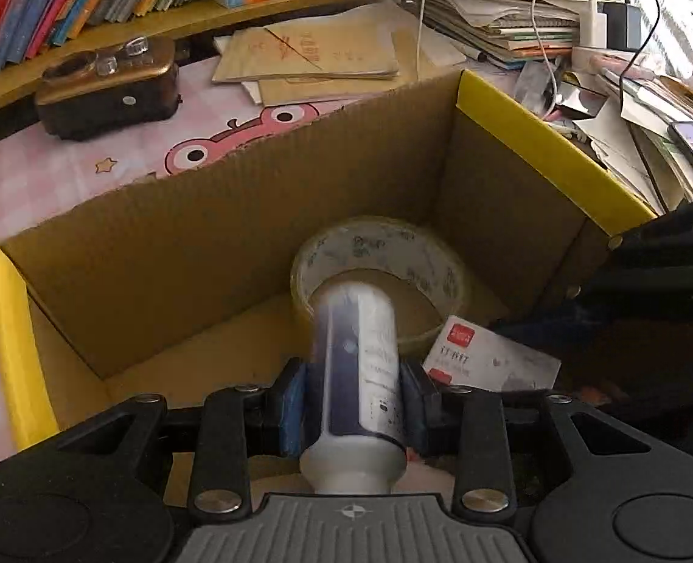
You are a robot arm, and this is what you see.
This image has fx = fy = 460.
Query: between point (583,113) and point (14,432) which is further from camera
Reply in plain English.
Result: Between point (14,432) and point (583,113), the one that lies farther from the camera is point (583,113).
Query: How much distance lies between point (636,43) and point (583,113), point to point? Reply in plain English.
Result: The distance from point (636,43) to point (583,113) is 207 mm.
Query: Could you estimate how far point (34,85) is from the camera? Reply in plain English.
Result: The range from the camera to point (34,85) is 366 mm.
Query: Tell me: point (474,330) or point (299,79), which is nearer the camera? Reply in plain English.
Result: Depth-wise, of point (474,330) and point (299,79), the nearer is point (474,330).
Query: Depth check: is point (519,417) in front of point (636,43) from the camera's point of view? (Y/N)
Result: Y.
Query: How far is point (14,432) from point (34,85)? Reply in plain English.
Result: Taking depth into account, point (14,432) and point (34,85) are 437 mm apart.
